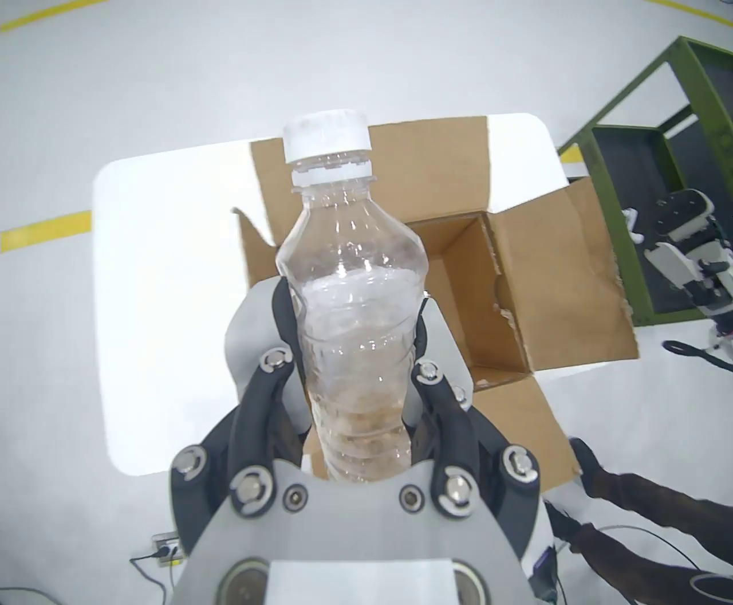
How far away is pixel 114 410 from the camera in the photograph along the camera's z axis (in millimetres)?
441

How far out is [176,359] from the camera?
466 mm

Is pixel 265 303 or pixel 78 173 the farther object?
pixel 78 173

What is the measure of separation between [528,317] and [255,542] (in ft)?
1.32

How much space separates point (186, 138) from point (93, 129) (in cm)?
45.6

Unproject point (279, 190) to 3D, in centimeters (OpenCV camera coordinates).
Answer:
(-9.5, -13.9, 33.2)

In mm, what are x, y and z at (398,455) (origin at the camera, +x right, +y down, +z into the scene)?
(21, 75, 134)

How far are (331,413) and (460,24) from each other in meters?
2.25

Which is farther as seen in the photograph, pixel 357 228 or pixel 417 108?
pixel 417 108

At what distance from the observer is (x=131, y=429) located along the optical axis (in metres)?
0.44

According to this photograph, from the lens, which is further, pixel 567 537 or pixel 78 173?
pixel 78 173

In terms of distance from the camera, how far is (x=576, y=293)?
338mm

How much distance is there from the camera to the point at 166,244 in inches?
19.63

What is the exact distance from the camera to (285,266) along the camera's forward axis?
117 millimetres

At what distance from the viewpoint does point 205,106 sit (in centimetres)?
122.1

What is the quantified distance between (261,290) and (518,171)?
0.69m

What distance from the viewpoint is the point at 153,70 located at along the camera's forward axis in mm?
1234
